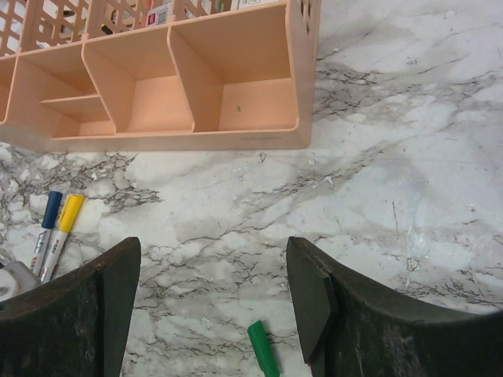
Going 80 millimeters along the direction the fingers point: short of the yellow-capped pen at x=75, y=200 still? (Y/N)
Y
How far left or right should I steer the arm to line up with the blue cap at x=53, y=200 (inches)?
7.0 inches left
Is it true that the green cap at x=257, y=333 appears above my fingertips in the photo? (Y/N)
N
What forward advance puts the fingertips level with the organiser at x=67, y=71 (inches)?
8.4 inches
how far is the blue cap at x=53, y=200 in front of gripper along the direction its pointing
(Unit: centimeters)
15.3 centimeters
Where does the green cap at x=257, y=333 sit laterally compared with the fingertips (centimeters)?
2.8 centimeters right
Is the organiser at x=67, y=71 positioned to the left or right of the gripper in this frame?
Left
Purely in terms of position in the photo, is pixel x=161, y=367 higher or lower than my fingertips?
Lower
